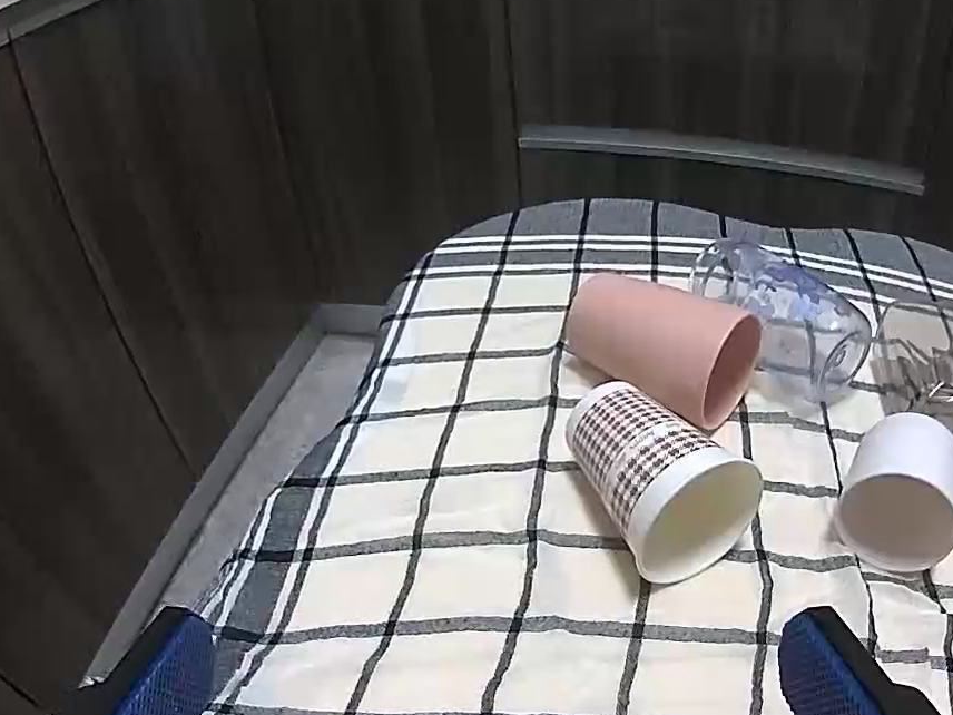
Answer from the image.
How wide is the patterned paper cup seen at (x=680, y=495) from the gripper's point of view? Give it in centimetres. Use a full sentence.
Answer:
A grasp on the patterned paper cup seen at (x=680, y=495) requires a jaw opening of about 5.9 cm.
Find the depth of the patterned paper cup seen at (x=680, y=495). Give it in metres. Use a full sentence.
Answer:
The depth of the patterned paper cup seen at (x=680, y=495) is 0.288 m.
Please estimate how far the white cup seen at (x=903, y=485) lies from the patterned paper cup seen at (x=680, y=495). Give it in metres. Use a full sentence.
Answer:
Going straight from the white cup seen at (x=903, y=485) to the patterned paper cup seen at (x=680, y=495) covers 0.114 m.
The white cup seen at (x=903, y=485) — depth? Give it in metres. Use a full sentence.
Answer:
The distance between the lens and the white cup seen at (x=903, y=485) is 0.283 m.
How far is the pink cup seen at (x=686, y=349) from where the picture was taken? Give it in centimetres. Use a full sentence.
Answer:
The estimated depth of the pink cup seen at (x=686, y=349) from the camera is 36.3 cm.
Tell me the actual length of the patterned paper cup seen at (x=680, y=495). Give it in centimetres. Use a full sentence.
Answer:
The longest side of the patterned paper cup seen at (x=680, y=495) is approximately 10.5 cm.
